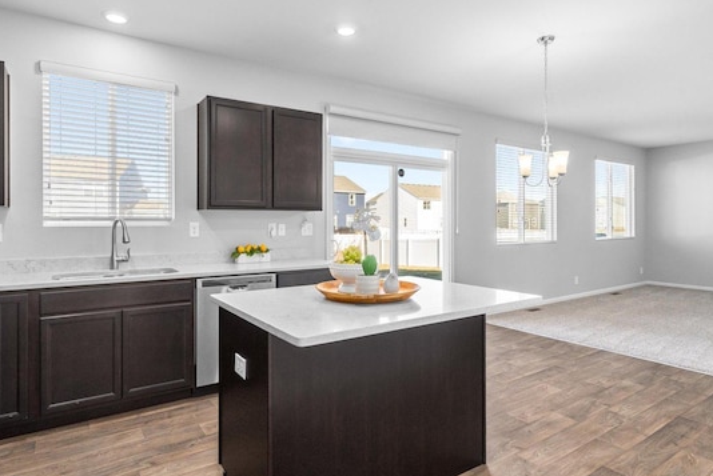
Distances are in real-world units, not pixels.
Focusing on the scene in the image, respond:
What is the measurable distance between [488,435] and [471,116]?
4.13 meters

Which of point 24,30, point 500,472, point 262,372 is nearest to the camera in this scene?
point 262,372

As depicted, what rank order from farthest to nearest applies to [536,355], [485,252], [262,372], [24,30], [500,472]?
[485,252]
[536,355]
[24,30]
[500,472]
[262,372]

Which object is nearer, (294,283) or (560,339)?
(294,283)

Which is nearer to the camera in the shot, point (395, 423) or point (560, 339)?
point (395, 423)

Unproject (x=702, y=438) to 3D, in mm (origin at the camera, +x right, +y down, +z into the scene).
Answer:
(2013, 1162, 2683)

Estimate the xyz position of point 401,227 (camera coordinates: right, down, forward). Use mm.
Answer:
(506, -125, 5156)

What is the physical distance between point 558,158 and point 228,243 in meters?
2.82

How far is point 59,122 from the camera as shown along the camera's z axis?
127 inches

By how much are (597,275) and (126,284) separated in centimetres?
719

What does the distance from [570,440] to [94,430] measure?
9.31 feet

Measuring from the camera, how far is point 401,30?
336 centimetres

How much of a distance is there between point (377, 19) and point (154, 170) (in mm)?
2065

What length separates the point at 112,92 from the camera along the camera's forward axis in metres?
3.41

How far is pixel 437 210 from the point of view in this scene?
550cm

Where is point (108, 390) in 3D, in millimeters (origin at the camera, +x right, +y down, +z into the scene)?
(-1582, 970, 2929)

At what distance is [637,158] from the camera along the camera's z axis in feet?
27.7

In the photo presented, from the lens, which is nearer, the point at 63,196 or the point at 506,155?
the point at 63,196

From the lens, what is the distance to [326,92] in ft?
14.7

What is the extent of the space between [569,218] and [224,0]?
5988mm

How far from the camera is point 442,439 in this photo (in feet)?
7.28

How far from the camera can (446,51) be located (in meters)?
3.79

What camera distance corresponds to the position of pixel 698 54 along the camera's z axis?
3.84m
